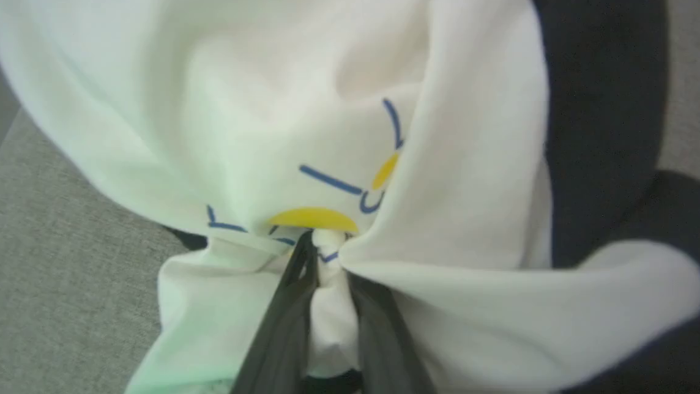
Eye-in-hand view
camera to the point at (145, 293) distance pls It's roughly 12.6cm from the lens.
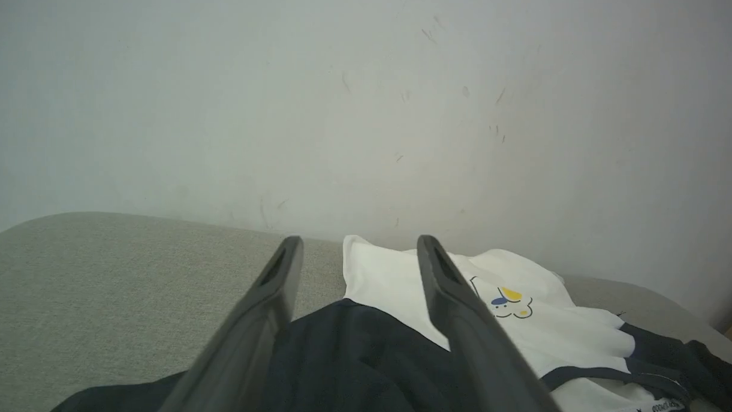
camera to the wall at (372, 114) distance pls It's roughly 49.4cm from the lens.
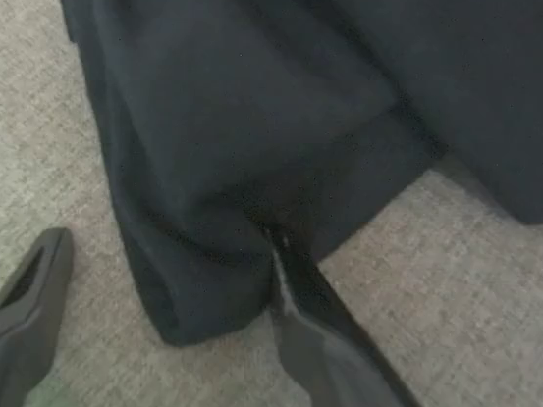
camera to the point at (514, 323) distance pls It's roughly 11.2cm from the lens.
